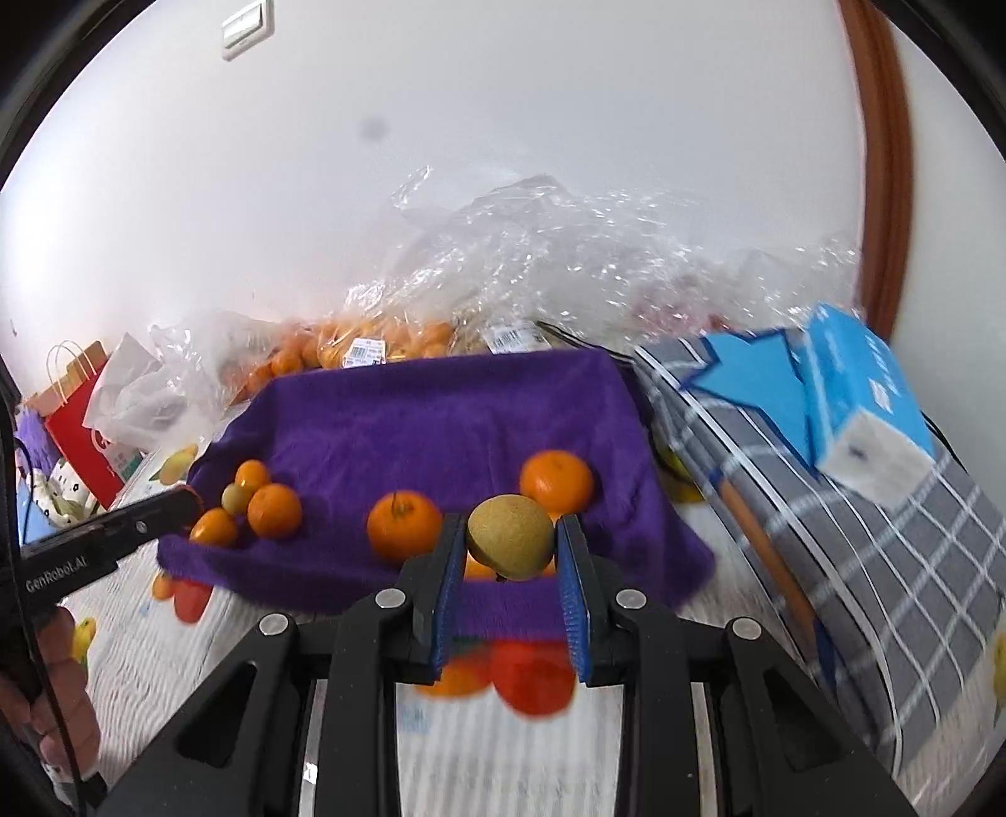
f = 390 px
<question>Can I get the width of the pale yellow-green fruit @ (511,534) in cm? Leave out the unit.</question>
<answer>2.4</answer>
